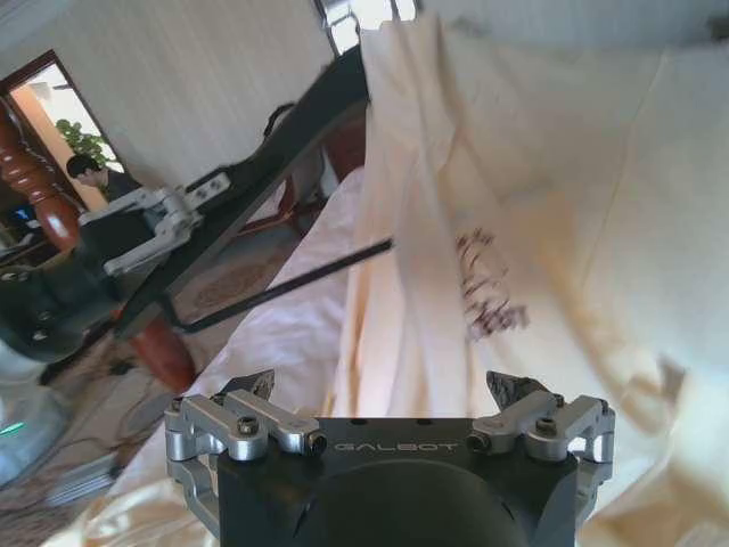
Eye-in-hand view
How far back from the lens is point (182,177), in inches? Approximately 167 in.
